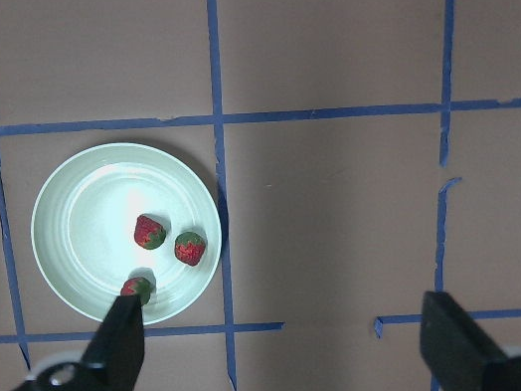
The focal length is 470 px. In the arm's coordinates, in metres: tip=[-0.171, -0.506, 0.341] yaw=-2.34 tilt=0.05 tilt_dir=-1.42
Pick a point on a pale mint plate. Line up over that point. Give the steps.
Pale mint plate: at (90, 202)
Spot straight below the gripper: (257, 173)
Offset right in the picture ~ -0.177 m
Offset up in the picture ~ -0.027 m
Picture right, in the arm's axes = (cos(yaw), sin(yaw)) = (cos(-2.34), sin(-2.34)) = (-0.696, -0.718)
Picture up, in the arm's axes = (-sin(yaw), cos(yaw)) = (0.718, -0.696)
Move = offset right * picture right + offset up * picture up = -0.177 * (-0.696, -0.718) + (-0.027) * (0.718, -0.696) = (0.104, 0.146) m
Target = tip + move = (-0.171, -0.506) + (0.104, 0.146) = (-0.067, -0.360) m
Length of the move = sqrt(0.104**2 + 0.146**2) = 0.179 m
Already lined up (within 0.02 m)? 0.179 >= 0.02, so no
